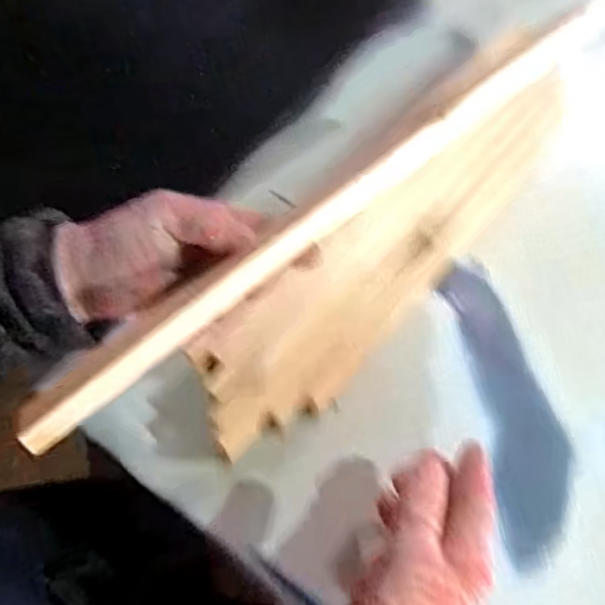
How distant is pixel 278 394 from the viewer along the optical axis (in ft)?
1.650

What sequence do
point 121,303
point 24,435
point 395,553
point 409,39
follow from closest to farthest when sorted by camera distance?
point 24,435, point 395,553, point 121,303, point 409,39

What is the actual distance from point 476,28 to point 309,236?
512mm

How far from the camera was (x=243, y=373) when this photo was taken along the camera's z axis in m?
0.504

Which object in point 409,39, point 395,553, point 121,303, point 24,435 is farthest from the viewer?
point 409,39

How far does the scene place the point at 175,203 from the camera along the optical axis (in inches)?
15.89

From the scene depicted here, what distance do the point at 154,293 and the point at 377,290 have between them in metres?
0.200

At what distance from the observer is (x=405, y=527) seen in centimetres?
38.6

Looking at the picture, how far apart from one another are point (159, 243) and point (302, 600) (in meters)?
0.284

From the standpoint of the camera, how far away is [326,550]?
1.620ft

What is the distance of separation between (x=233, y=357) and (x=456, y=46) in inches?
17.44

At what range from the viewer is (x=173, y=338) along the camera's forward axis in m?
0.361

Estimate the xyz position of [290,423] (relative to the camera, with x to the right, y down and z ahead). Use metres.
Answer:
(-0.007, 0.097, 0.526)

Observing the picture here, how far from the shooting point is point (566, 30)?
428 mm

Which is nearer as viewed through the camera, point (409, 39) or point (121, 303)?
point (121, 303)

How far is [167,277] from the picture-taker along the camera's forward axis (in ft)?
1.371

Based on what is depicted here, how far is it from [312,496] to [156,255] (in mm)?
238

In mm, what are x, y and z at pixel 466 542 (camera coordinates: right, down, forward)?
(105, 146, 394)

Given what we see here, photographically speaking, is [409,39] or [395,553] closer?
[395,553]

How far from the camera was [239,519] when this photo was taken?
19.96 inches

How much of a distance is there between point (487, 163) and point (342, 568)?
375 millimetres

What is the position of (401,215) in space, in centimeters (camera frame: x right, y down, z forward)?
(9.0, -8.0, 53.1)
